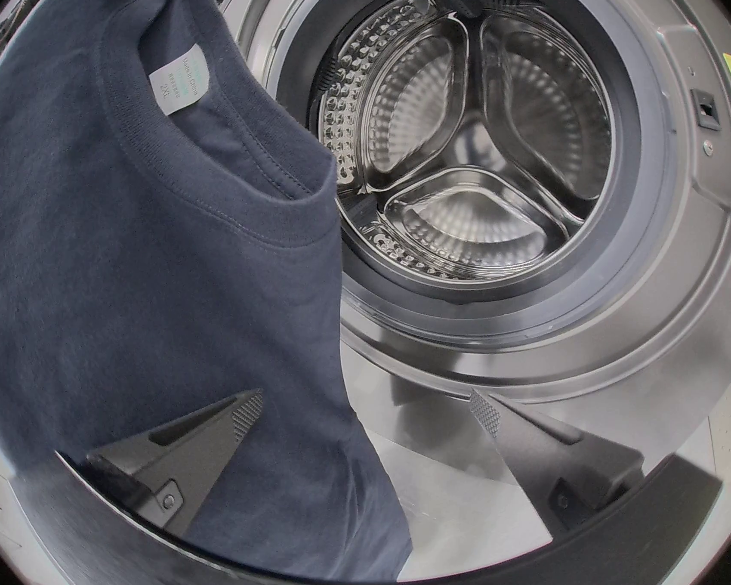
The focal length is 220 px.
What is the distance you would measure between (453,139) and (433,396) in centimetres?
39.6

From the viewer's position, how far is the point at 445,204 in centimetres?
41.3

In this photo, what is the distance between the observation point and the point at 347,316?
263mm

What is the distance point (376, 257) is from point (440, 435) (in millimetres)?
257

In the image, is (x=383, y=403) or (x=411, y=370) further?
(x=383, y=403)

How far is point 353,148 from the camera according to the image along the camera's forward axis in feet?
1.401

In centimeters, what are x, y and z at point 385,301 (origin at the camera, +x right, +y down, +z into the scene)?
(2.0, 0.9, 21.9)

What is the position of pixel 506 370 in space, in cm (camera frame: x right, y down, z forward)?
(11.7, 6.6, 16.4)

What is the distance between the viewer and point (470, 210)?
387mm

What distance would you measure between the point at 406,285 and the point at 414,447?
11.62 inches

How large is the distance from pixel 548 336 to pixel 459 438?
199 mm

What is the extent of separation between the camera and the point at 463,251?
0.441 m

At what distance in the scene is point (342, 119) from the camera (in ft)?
1.195

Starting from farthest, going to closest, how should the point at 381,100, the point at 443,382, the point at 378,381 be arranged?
the point at 381,100 → the point at 378,381 → the point at 443,382

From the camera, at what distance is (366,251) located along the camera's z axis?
271mm

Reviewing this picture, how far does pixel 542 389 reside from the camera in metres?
0.149

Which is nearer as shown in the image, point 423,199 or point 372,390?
point 372,390

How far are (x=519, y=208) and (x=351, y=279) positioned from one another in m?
0.326

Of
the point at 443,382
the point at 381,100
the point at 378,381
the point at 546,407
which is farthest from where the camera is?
the point at 381,100

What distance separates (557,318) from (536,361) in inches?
1.68

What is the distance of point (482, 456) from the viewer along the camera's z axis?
0.241 metres

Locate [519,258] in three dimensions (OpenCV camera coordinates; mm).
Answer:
(295, -61, 376)

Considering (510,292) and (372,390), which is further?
(372,390)
